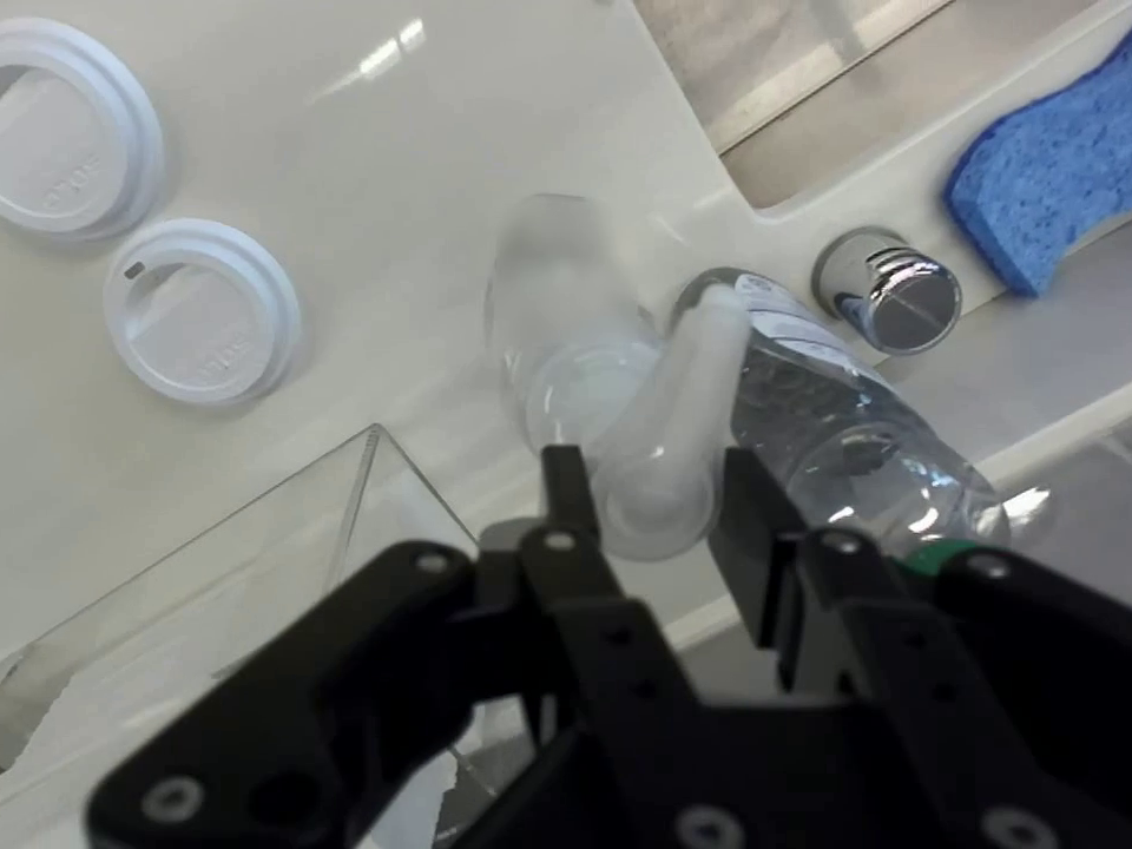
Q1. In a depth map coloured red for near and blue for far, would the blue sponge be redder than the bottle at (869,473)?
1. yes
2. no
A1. 2

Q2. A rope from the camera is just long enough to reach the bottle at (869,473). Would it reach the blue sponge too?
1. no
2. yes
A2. 1

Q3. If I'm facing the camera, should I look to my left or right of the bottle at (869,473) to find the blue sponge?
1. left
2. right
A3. 1

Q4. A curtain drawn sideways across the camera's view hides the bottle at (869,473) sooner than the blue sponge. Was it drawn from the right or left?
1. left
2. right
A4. 1

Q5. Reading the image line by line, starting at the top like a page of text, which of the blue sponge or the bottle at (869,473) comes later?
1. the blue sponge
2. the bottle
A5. 2

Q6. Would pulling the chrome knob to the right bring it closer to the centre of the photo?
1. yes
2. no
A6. 2

